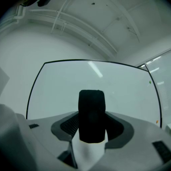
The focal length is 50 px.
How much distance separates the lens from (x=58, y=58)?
88.8 cm

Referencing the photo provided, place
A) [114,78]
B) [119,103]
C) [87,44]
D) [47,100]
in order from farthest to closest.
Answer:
1. [87,44]
2. [114,78]
3. [47,100]
4. [119,103]

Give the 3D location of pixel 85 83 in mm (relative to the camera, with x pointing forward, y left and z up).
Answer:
(304, -3, 13)

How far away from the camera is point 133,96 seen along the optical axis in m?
0.243

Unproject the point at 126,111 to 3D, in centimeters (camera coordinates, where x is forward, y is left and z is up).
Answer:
(21.2, -23.0, -15.5)

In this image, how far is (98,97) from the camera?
9.7 centimetres

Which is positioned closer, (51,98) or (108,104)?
(108,104)

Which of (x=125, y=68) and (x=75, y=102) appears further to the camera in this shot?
(x=125, y=68)

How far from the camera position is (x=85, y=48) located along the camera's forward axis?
1.498 meters

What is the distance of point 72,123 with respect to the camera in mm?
76

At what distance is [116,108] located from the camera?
0.753 ft

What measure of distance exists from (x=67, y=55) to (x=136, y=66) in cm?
194.5

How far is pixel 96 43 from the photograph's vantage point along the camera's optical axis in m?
1.446

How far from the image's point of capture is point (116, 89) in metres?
0.275

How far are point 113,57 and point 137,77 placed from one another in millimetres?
2049

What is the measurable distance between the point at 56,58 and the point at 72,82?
90.1cm

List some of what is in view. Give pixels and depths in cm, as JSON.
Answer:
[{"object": "eraser", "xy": [91, 113], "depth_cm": 9.2}, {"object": "whiteboard", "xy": [119, 90], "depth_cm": 27.3}]

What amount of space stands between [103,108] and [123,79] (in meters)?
0.330
